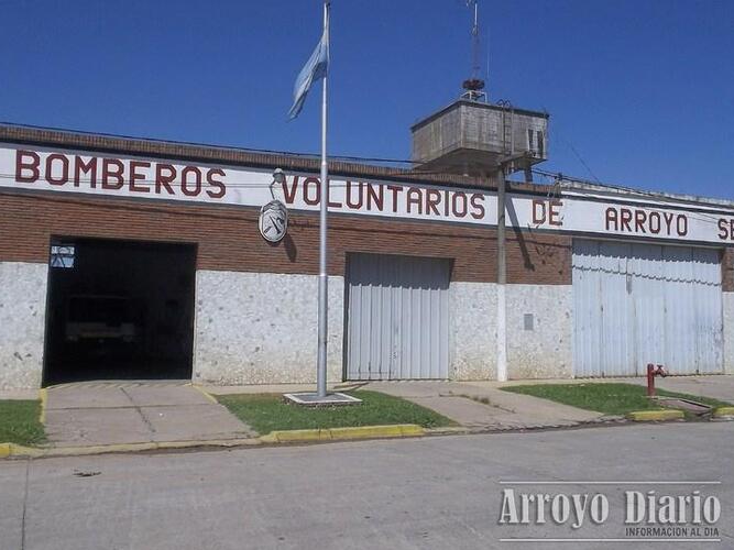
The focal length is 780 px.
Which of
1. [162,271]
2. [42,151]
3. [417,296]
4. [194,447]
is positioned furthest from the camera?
[162,271]

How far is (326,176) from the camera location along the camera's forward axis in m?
14.5

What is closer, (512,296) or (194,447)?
(194,447)

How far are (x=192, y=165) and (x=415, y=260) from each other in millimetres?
5952

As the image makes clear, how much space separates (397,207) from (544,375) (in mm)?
5794

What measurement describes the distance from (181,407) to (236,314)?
3515mm

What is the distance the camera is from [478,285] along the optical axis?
64.1 ft

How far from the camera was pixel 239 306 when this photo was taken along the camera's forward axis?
17.0 metres

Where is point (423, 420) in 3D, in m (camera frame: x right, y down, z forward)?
(0.94, 2.44, 13.06)

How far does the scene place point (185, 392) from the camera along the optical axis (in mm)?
15748

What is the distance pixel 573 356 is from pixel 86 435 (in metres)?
13.2

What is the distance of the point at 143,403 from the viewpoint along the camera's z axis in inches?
562

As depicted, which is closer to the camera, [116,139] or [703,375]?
[116,139]

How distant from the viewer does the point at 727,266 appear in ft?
75.0

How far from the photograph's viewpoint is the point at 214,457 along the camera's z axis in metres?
10.1

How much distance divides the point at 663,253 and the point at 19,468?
59.6 feet

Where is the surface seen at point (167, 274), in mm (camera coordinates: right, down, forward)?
(-6354, -18, 24875)

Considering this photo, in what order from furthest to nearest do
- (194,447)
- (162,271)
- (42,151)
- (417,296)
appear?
(162,271)
(417,296)
(42,151)
(194,447)

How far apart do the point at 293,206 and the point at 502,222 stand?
5.38m

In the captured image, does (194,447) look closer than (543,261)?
Yes

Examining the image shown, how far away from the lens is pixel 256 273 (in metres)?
17.3

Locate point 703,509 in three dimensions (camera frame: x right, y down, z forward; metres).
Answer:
(3.05, 2.13, 7.09)

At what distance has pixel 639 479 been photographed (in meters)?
8.54
